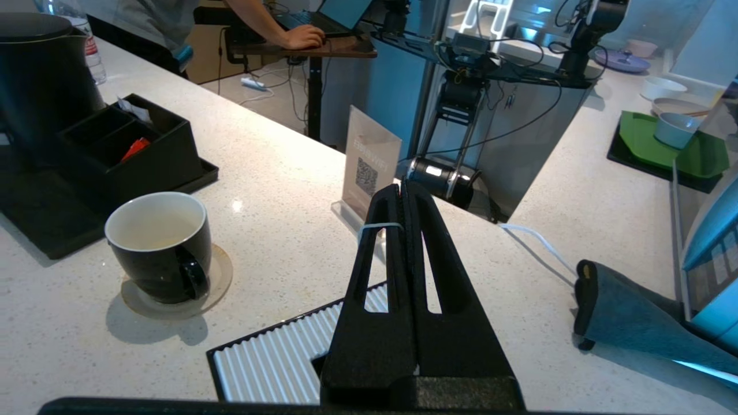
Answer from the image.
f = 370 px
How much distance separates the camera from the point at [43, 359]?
0.348 metres

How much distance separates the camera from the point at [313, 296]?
0.434 metres

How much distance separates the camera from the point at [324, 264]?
0.474 metres

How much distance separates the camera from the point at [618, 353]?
0.417 metres

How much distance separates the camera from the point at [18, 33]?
0.478 metres

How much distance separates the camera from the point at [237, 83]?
2.825 metres

